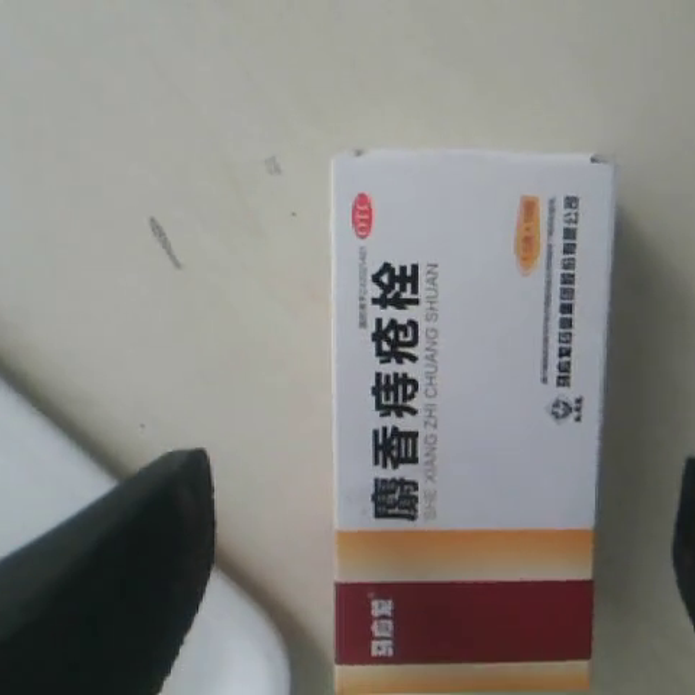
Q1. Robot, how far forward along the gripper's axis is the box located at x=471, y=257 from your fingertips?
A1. 1.6 inches.

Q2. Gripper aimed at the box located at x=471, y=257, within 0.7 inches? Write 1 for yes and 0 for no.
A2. 0

